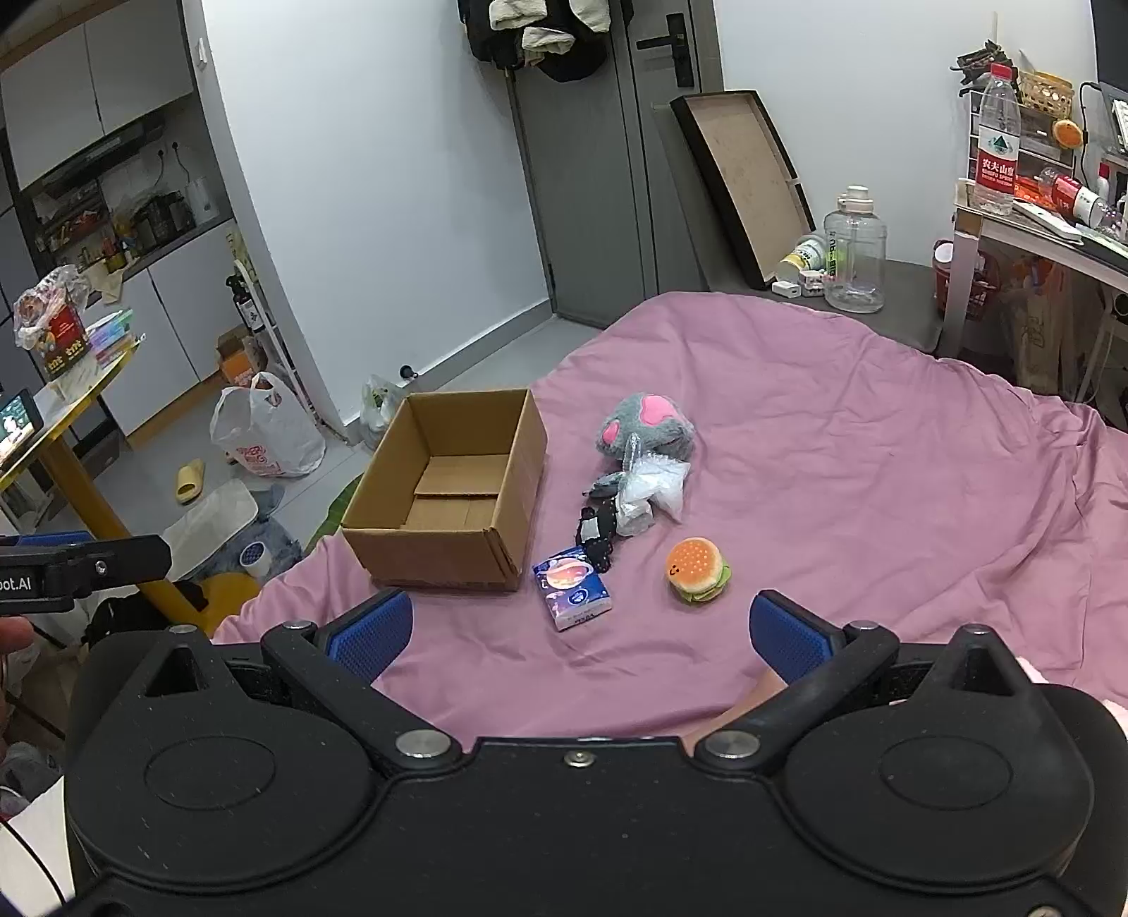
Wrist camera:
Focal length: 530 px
the burger plush width (cm): 4.8
front-most of the burger plush, the cardboard box at <444, 501>: burger plush
estimated width of the cardboard box at <444, 501> (cm): 17.5
measured depth of the pink bedspread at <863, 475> (cm): 48.5
Distance (the burger plush at <699, 571>, the pink bedspread at <863, 475>) (cm): 22.1
